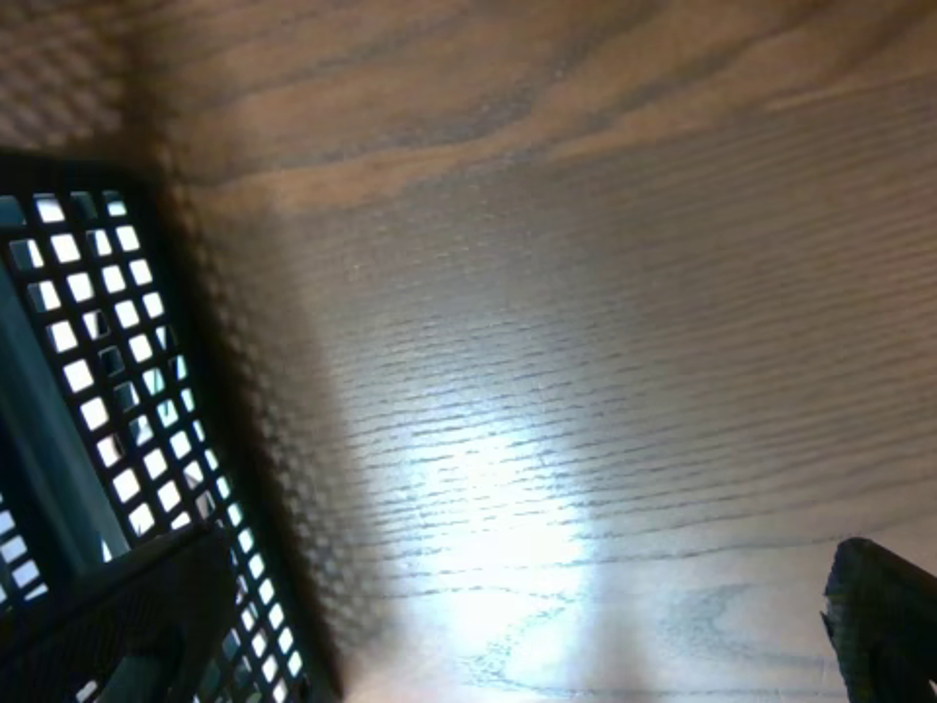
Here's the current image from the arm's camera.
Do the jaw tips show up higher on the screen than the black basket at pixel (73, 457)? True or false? False.
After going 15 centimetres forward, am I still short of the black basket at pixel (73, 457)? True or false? False.
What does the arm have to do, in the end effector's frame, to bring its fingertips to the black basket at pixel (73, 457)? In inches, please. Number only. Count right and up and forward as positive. [-5.0, -1.2, 2.9]
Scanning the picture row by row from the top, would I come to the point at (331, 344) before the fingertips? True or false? True.
